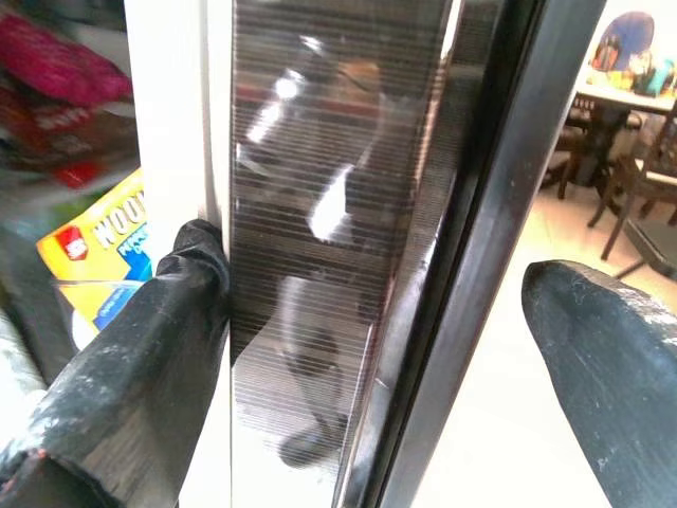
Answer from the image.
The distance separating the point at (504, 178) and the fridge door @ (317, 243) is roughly 4.1 centimetres.
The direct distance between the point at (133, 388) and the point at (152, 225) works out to 5.3 centimetres.
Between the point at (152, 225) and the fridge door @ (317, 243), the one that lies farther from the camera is the point at (152, 225).
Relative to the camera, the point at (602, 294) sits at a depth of 7.2 centimetres.
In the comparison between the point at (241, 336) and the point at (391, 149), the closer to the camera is the point at (391, 149).
